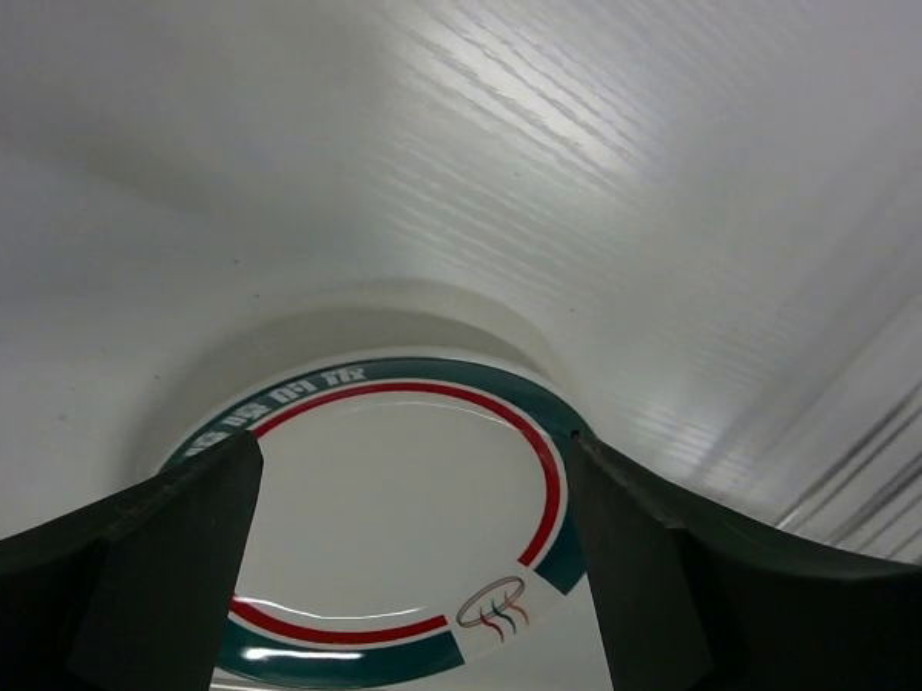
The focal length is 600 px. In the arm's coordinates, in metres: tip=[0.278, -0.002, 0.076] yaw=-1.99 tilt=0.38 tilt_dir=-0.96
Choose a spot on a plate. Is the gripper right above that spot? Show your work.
Plate: pixel (411, 544)
Spot straight below the gripper: (374, 317)
Gap right in the image ≈ 0.010 m
Gap up in the image ≈ -0.117 m
Image right, in the arm's axes = (cos(yaw), sin(yaw)) = (cos(-1.99), sin(-1.99)) = (-0.407, -0.913)
Image up, in the arm's axes = (-sin(yaw), cos(yaw)) = (0.913, -0.407)
Move = gap right × image right + gap up × image up = 0.010 × (-0.407, -0.913) + (-0.117) × (0.913, -0.407) = (-0.111, 0.038) m
New position = tip + move = (0.278, -0.002) + (-0.111, 0.038) = (0.167, 0.036) m
Length of the move = √((-0.111)² + 0.038²) = 0.117 m
Lined up (within 0.02 m)? 0.117 ≥ 0.02, so no
